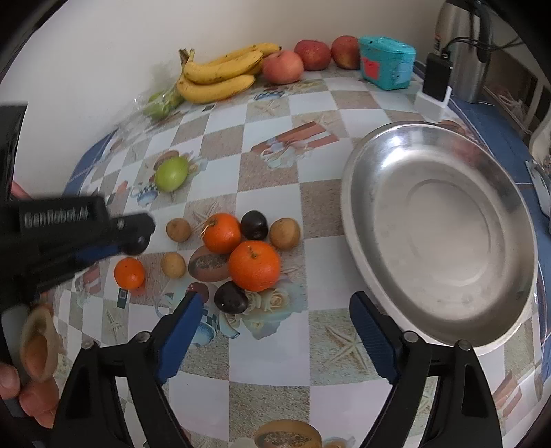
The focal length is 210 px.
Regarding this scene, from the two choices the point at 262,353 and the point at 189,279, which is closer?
the point at 262,353

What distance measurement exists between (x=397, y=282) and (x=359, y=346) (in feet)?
0.191

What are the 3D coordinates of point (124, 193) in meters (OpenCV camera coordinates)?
(-0.250, -0.073, 0.284)

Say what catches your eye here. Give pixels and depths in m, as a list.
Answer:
- big orange (254,265): 0.147 m

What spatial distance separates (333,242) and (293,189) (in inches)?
2.62

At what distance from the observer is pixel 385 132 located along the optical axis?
0.171 m

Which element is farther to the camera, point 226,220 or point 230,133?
point 230,133

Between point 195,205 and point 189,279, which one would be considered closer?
point 189,279

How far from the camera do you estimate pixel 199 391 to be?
14.2 cm

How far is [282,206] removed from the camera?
200 mm

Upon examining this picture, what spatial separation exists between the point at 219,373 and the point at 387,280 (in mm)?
157

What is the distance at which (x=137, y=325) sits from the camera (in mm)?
181

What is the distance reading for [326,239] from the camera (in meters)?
0.177

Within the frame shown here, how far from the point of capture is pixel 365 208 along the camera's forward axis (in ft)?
0.552

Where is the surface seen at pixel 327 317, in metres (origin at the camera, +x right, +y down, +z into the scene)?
(0.041, 0.062, 0.150)

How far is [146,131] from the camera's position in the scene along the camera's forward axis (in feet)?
1.184

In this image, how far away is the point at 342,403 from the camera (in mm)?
117

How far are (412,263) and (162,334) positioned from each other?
0.180 metres
